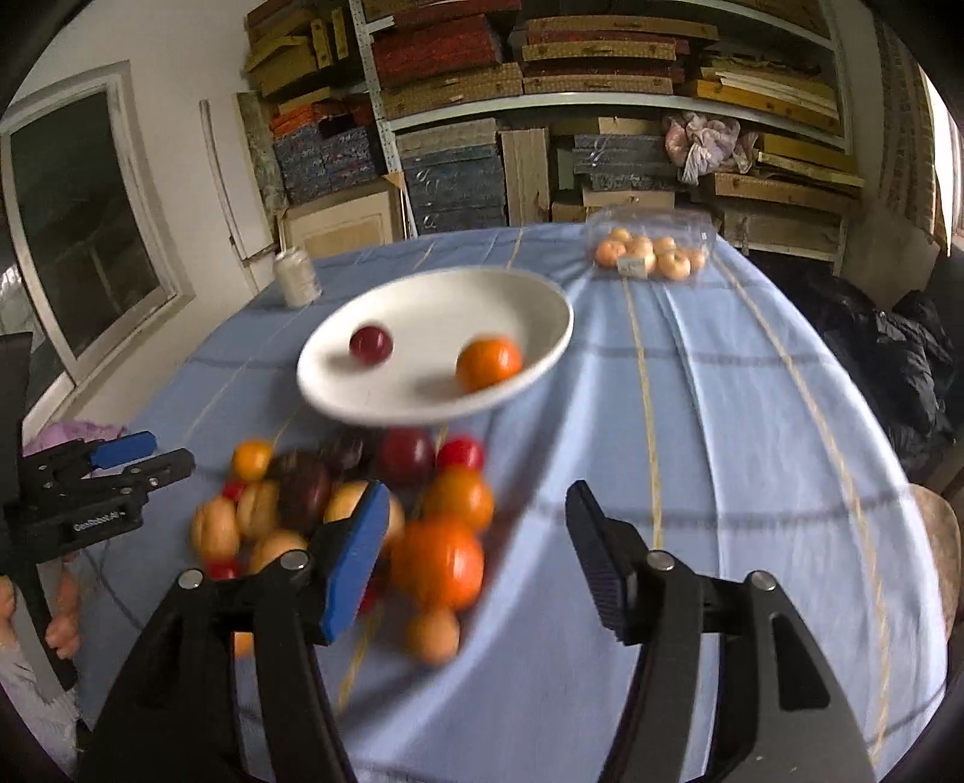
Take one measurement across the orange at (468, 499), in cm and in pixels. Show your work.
True span ≈ 3.7 cm
Edge pixels: (430, 486), (493, 508)
Span in the image = sqrt((493 - 430)^2 + (508 - 486)^2) = 67 px
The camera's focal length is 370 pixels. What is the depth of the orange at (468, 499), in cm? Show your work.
Distance = focal length * true span / span in the image = 370 * 3.7 / 67 = 20.4 cm
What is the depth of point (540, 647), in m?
0.151
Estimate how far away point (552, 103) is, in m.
0.983
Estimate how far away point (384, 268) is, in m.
0.600
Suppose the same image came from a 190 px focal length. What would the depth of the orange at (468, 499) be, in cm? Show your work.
Distance = focal length * true span / span in the image = 190 * 3.7 / 67 = 10.5 cm
